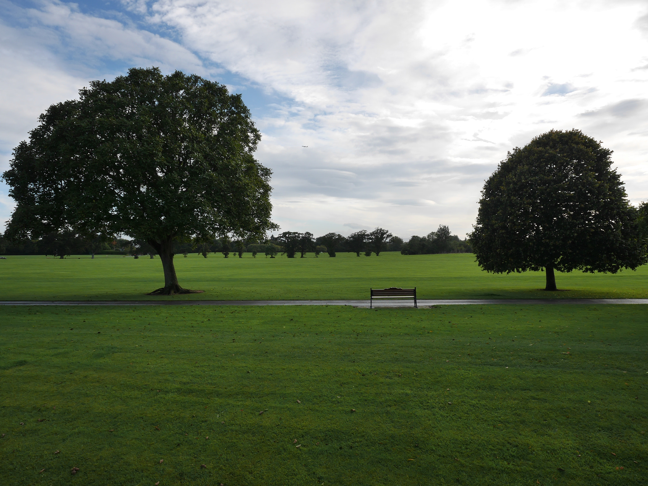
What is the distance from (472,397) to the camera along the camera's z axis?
719 cm

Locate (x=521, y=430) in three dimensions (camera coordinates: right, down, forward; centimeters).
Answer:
(311, 296, 600)

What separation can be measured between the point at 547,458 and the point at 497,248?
76.8ft

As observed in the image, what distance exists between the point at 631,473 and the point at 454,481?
233cm

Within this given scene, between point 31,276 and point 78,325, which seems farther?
point 31,276

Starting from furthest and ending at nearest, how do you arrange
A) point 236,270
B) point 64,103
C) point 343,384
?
1. point 236,270
2. point 64,103
3. point 343,384

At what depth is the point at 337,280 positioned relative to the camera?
39938 mm

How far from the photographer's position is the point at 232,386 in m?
7.83

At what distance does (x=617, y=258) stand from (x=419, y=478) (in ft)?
87.6

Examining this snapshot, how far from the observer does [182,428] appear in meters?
6.14

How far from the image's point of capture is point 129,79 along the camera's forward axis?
83.7ft

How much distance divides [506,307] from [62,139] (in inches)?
1099

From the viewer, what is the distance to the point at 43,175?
2480cm

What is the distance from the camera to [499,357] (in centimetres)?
982

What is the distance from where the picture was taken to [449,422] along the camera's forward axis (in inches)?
246

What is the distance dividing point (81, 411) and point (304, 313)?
1110 centimetres

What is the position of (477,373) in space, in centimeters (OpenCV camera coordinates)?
(345, 293, 856)

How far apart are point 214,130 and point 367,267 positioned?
5218 centimetres

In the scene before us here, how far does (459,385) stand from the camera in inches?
308

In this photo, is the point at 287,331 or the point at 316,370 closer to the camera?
the point at 316,370

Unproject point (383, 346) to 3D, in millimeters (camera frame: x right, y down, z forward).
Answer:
(1721, 2984, 10930)

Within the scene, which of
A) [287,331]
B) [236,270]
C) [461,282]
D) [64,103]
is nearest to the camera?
[287,331]
